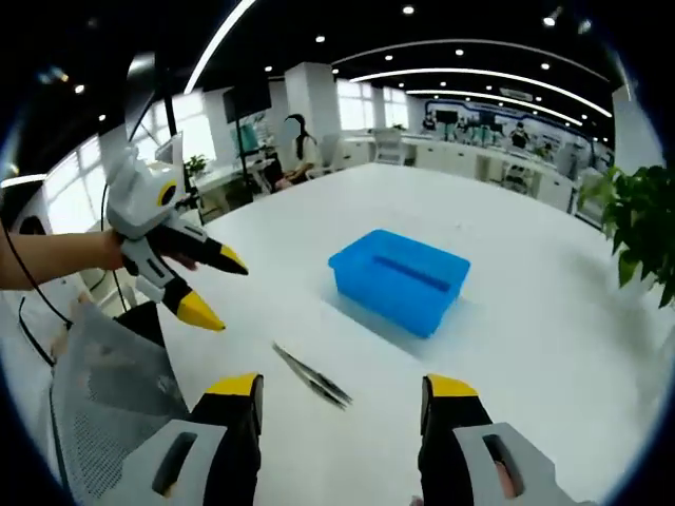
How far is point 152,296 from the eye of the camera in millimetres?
144

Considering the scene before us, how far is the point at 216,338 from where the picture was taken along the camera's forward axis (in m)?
0.273

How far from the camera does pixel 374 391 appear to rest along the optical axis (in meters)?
0.203

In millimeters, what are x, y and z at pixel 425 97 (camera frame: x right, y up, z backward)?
(2315, 4727, -4348)

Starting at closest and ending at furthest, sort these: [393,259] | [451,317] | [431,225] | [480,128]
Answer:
[451,317] < [393,259] < [431,225] < [480,128]

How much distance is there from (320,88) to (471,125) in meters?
3.501

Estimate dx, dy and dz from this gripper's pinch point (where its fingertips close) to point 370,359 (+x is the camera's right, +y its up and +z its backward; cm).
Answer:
(3.0, -3.7, -10.8)

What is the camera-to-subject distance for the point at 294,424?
179 mm

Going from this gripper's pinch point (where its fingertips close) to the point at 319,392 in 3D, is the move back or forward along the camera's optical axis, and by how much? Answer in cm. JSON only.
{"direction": "forward", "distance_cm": 8.2}

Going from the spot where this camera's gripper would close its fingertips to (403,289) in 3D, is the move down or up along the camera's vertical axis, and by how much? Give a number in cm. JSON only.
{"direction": "up", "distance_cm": 3.6}

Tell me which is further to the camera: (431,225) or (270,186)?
(270,186)

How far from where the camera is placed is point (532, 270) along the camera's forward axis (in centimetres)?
31.0

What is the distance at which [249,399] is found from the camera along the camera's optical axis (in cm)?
7.7

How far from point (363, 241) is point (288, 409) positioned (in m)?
0.260

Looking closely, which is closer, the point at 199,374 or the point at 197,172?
the point at 199,374

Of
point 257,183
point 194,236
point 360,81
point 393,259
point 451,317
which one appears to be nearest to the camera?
point 194,236

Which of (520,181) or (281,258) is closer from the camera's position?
(281,258)

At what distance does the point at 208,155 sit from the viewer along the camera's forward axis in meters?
3.277

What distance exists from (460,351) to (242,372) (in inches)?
10.24

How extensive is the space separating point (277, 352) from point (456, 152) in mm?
2693

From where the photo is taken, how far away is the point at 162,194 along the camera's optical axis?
0.150m

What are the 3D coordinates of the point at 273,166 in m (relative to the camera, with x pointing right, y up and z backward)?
(-0.732, 1.165, -2.190)

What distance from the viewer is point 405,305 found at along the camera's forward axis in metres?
0.242

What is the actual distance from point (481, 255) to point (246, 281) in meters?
0.439

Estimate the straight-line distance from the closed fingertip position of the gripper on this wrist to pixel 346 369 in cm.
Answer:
11.2

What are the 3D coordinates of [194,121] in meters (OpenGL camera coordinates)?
(-2.701, 2.786, -2.772)

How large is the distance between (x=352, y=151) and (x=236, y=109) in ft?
6.703
